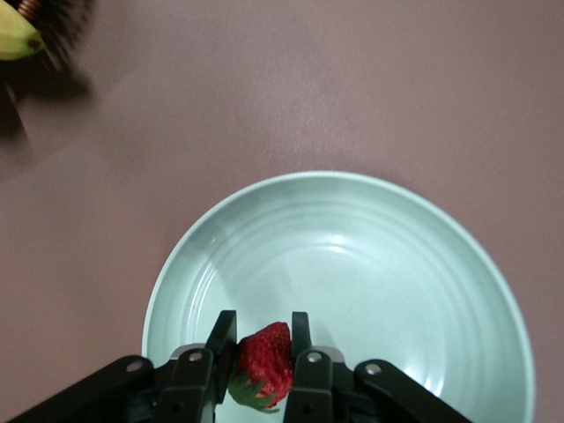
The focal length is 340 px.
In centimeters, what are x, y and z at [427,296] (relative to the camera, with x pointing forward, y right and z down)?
(18.5, 7.8, 4.4)

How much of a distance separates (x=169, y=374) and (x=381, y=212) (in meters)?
0.13

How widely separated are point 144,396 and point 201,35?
8.53 inches

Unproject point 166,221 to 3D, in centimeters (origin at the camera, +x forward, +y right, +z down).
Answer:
(22.5, -7.8, 0.4)

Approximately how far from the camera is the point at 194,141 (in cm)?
22.5

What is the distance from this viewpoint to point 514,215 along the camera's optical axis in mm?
185

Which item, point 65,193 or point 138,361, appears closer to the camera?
point 138,361

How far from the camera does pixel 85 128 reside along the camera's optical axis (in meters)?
0.24

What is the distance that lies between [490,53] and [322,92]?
9.7cm

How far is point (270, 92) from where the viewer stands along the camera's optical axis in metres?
0.22

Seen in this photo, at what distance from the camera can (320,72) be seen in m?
0.21

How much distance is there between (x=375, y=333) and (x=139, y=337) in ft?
0.50

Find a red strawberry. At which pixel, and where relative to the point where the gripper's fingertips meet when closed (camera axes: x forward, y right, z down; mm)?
[265, 361], offset (-28, 3, -4)

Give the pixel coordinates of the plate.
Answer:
(397, 292)

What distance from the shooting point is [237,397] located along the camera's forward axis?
0.14m

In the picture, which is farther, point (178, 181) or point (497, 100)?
point (178, 181)

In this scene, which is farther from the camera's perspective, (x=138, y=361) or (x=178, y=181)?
(x=178, y=181)

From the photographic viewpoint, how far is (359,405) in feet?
0.35

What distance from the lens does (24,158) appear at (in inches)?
9.86
